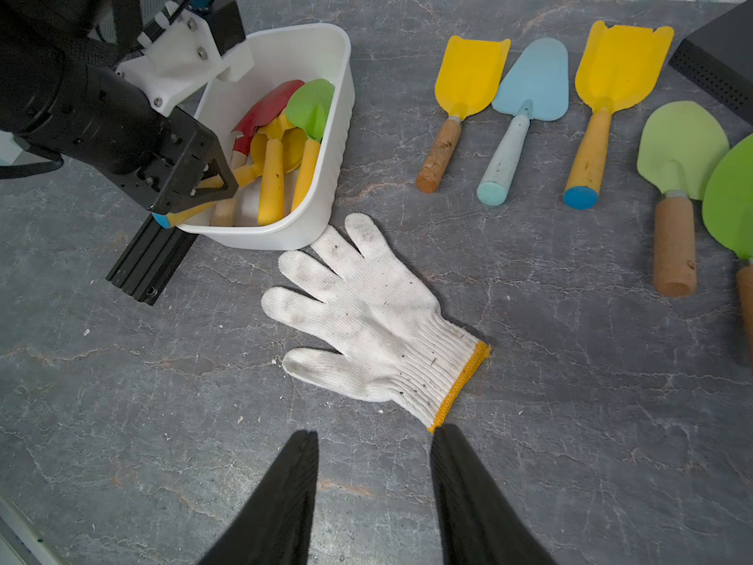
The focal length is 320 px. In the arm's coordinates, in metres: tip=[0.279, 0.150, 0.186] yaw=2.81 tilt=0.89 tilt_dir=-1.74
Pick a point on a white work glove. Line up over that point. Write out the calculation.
White work glove: pixel (407, 359)
Going straight down, the gripper lands at: (418, 433)
Error right in the image ≈ -0.006 m
Error up in the image ≈ 0.053 m
Image right, in the arm's axes = (cos(yaw), sin(yaw)) = (cos(2.81), sin(2.81)) = (-0.946, 0.326)
Image up, in the arm's axes = (-sin(yaw), cos(yaw)) = (-0.326, -0.946)
Move = error right × image right + error up × image up = -0.006 × (-0.946, 0.326) + 0.053 × (-0.326, -0.946) = (-0.012, -0.052) m
Goal = tip + move = (0.279, 0.150) + (-0.012, -0.052) = (0.267, 0.098) m
Length of the move = √((-0.012)² + (-0.052)²) = 0.053 m
Lined up before the move (within 0.02 m)? 0.053 ≥ 0.02, so no
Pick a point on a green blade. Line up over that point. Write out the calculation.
Green blade: pixel (684, 146)
Going straight down, the gripper lands at: (418, 433)
Error right in the image ≈ 0.252 m
Error up in the image ≈ 0.225 m
Image right, in the arm's axes = (cos(yaw), sin(yaw)) = (cos(2.81), sin(2.81)) = (-0.946, 0.326)
Image up, in the arm's axes = (-sin(yaw), cos(yaw)) = (-0.326, -0.946)
Move = error right × image right + error up × image up = 0.252 × (-0.946, 0.326) + 0.225 × (-0.326, -0.946) = (-0.312, -0.131) m
Goal = tip + move = (0.279, 0.150) + (-0.312, -0.131) = (-0.033, 0.019) m
Length of the move = √((-0.312)² + (-0.131)²) = 0.338 m
Lined up before the move (within 0.02 m)? 0.338 ≥ 0.02, so no
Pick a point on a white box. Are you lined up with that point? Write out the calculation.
White box: pixel (301, 52)
Going straight down, the gripper lands at: (418, 433)
Error right in the image ≈ -0.118 m
Error up in the image ≈ 0.385 m
Image right, in the arm's axes = (cos(yaw), sin(yaw)) = (cos(2.81), sin(2.81)) = (-0.946, 0.326)
Image up, in the arm's axes = (-sin(yaw), cos(yaw)) = (-0.326, -0.946)
Move = error right × image right + error up × image up = -0.118 × (-0.946, 0.326) + 0.385 × (-0.326, -0.946) = (-0.014, -0.403) m
Goal = tip + move = (0.279, 0.150) + (-0.014, -0.403) = (0.265, -0.253) m
Length of the move = √((-0.014)² + (-0.403)²) = 0.403 m
Lined up (within 0.02 m)? 0.403 ≥ 0.02, so no
